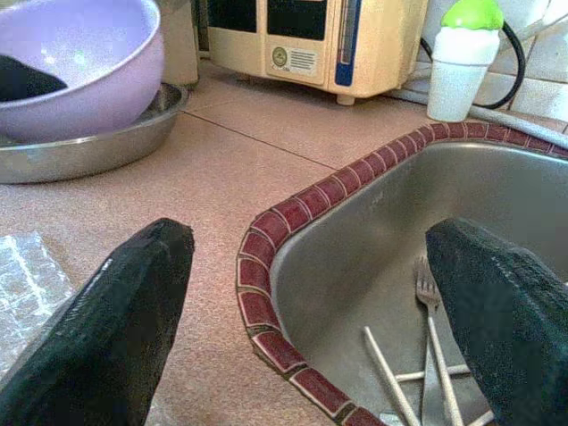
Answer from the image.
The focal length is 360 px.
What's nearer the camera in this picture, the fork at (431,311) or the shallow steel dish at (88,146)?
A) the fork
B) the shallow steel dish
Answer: B
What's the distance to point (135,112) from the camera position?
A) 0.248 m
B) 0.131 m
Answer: A
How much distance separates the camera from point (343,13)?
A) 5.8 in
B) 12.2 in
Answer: B
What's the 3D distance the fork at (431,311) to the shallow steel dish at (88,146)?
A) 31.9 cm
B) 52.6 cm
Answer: A
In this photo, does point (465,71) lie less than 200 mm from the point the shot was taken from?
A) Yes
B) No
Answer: B
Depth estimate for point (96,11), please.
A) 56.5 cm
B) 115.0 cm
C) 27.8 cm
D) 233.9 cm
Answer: C
